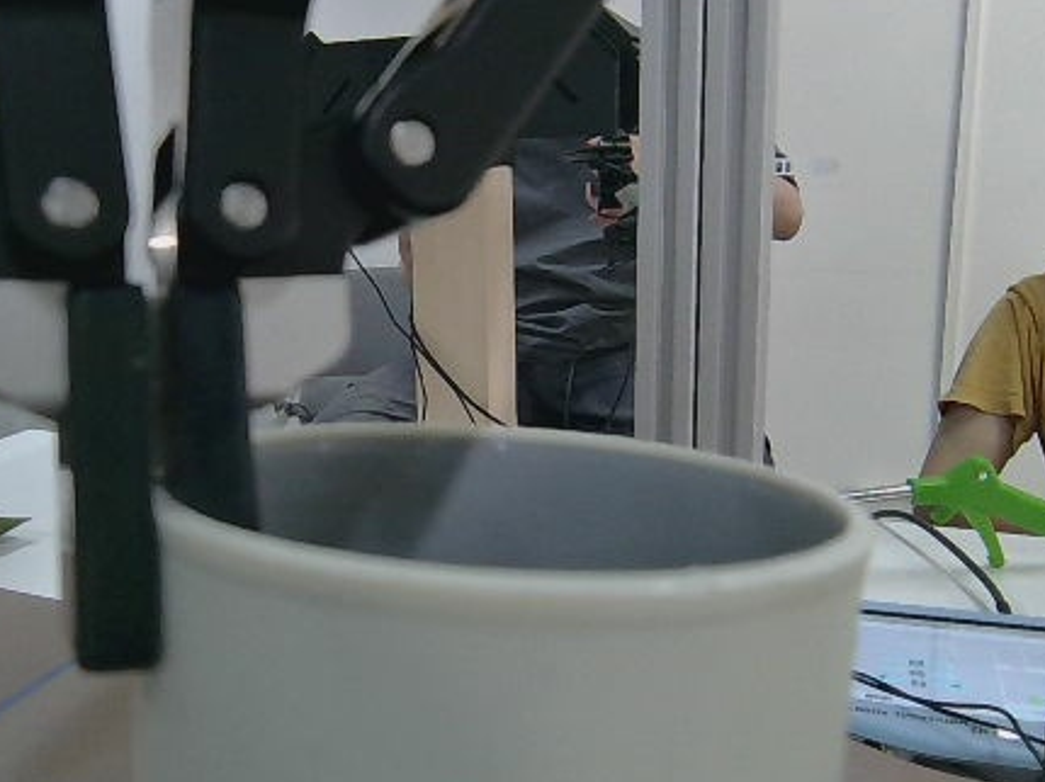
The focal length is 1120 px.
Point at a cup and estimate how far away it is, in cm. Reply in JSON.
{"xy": [504, 698], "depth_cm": 9.3}
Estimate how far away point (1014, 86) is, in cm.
213.6
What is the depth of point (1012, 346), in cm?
145.8
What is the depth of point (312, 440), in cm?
16.6
